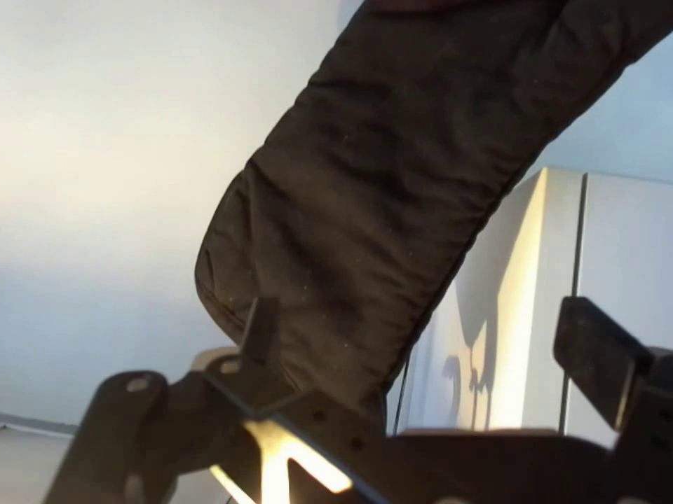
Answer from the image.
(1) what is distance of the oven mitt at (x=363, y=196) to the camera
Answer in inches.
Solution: It's roughly 10.7 in from the lens.
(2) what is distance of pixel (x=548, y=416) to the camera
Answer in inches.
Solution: It's roughly 10.0 in from the lens.
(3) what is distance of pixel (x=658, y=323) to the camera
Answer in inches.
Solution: It's roughly 10.3 in from the lens.
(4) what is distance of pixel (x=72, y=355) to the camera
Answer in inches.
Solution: It's roughly 22.3 in from the lens.
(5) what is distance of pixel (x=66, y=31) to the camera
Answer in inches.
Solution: It's roughly 24.6 in from the lens.
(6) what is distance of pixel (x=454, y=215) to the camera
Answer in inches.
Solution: It's roughly 10.2 in from the lens.
